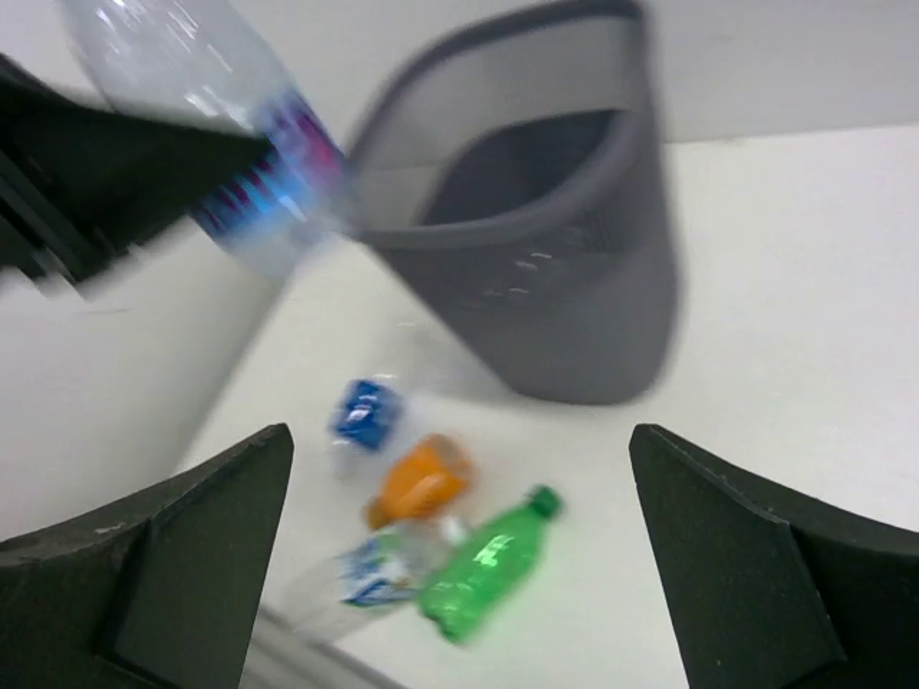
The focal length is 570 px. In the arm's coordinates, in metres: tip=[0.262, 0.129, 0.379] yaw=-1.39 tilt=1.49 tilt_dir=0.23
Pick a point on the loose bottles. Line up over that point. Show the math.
Loose bottles: at (488, 567)
Spot straight below the gripper: (687, 646)
Offset right in the picture ≈ -0.144 m
Offset up in the picture ≈ 0.067 m
Picture right, in the arm's axes = (cos(yaw), sin(yaw)) = (cos(-1.39), sin(-1.39)) = (0.180, -0.984)
Picture up, in the arm's axes = (-sin(yaw), cos(yaw)) = (0.984, 0.180)
Move = offset right · picture right + offset up · picture up = -0.144 · (0.180, -0.984) + 0.067 · (0.984, 0.180) = (0.040, 0.154) m
Goal = tip + move = (0.262, 0.129) + (0.040, 0.154) = (0.302, 0.283) m
Length of the move = √(0.040² + 0.154²) = 0.159 m
Lined up already (within 0.02 m)? 0.159 ≥ 0.02, so no
